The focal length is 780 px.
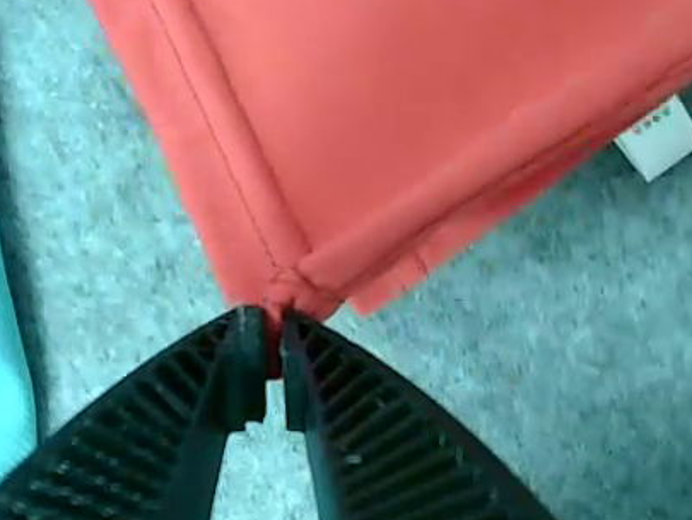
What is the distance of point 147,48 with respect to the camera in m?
0.16

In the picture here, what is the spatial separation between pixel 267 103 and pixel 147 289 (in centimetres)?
5.4

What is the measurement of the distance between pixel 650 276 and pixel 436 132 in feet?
0.20

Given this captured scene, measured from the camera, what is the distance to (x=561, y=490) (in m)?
0.18

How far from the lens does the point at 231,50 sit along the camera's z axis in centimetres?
15.8

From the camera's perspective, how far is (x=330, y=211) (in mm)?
159

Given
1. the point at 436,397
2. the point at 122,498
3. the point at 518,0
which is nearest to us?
the point at 122,498

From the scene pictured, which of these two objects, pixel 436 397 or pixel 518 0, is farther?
pixel 436 397

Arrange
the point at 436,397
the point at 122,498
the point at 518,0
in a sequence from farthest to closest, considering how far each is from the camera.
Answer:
1. the point at 436,397
2. the point at 518,0
3. the point at 122,498

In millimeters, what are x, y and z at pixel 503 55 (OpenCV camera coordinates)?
(31, -40, 152)

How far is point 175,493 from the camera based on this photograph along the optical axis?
0.09 metres

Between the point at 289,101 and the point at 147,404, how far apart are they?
76mm

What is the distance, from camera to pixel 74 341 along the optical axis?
18.3cm

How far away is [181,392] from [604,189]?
10.6cm

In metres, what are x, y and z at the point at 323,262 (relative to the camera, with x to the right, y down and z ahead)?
(-0.004, 0.000, 0.154)

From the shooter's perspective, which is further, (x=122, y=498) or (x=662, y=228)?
(x=662, y=228)

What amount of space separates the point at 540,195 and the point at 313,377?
0.08 meters

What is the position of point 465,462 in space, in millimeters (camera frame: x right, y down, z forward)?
(14, 24, 96)

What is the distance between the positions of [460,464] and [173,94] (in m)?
0.10

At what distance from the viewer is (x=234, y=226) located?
0.16 metres

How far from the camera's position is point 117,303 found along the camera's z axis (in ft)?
0.59

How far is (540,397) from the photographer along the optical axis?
0.18 metres

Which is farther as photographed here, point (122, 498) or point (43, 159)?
point (43, 159)
